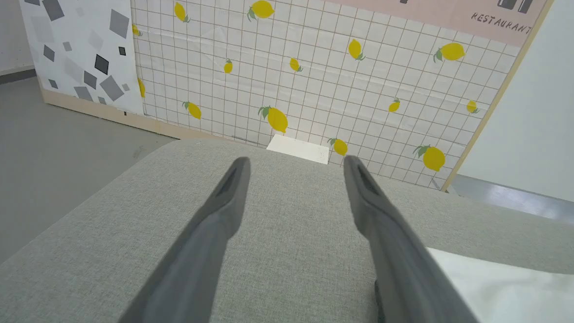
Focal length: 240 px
Input: Is the tiled wall located at (317, 78) or the point at (59, 69) the nearer one?
Output: tiled wall located at (317, 78)
Input: distance the tiled wall located at (317, 78) and the point at (29, 74)
Report lengths in cm. Digits only.
Output: 167.7
Input: Work out how far the point at (71, 222) is from the camera's viewpoint. Report lengths in cm. Digits only.
Output: 24.3
Input: From the camera, how far is the point at (73, 115)? Report lengths in cm. Digits only.
Output: 111.0
